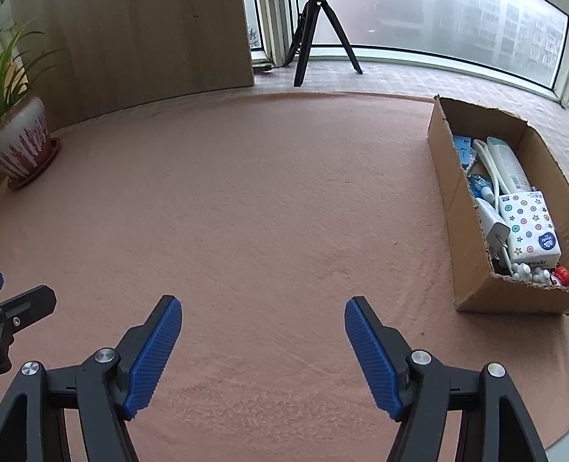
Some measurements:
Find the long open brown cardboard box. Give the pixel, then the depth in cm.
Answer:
<456, 229>, 22.1 cm
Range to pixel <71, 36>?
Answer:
32.7 cm.
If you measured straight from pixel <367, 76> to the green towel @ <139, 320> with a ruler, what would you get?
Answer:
I can't spot any green towel.
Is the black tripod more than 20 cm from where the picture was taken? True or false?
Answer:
True.
